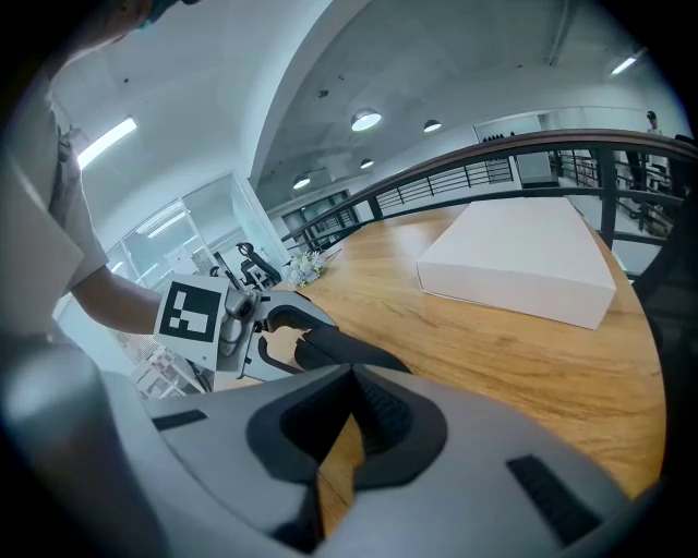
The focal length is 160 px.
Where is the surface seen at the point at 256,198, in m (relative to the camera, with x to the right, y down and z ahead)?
(-1.508, -1.350, 2.228)

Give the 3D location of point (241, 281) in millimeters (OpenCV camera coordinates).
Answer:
(-2927, -61, 3891)

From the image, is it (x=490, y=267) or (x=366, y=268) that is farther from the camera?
(x=366, y=268)

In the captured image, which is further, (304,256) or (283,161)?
(283,161)

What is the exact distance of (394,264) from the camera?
1.272 ft

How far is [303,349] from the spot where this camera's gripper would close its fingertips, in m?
0.09

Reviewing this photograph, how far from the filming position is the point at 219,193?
219.1 centimetres

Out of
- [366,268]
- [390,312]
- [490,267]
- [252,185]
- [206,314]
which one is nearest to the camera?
[206,314]

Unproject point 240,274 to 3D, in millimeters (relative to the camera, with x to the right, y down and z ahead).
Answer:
(-2962, -264, 3886)

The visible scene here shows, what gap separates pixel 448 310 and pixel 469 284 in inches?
1.74

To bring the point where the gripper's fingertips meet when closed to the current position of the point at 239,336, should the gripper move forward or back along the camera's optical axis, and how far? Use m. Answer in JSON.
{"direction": "forward", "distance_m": 0.043}

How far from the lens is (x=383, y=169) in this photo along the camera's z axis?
5.16 m

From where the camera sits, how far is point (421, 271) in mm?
233

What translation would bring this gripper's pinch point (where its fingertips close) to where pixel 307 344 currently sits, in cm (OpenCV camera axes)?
(-4.5, 1.7, 7.3)

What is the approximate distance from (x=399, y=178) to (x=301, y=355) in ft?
3.12

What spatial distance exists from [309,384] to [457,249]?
0.24m

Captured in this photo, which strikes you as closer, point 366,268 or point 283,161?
point 366,268

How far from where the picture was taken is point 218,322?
131 mm

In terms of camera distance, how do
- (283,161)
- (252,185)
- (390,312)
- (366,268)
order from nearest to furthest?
1. (390,312)
2. (366,268)
3. (252,185)
4. (283,161)

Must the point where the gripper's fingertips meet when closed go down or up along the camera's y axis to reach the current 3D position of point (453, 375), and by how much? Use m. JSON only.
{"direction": "down", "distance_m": 0.037}

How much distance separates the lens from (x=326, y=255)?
774 mm

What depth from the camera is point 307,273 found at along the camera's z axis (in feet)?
1.73

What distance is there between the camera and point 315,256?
523mm

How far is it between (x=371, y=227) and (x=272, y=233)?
7.065 feet

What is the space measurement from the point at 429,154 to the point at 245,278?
245.20 inches

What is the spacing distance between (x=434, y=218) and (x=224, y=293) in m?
0.66

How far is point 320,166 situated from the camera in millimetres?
4199
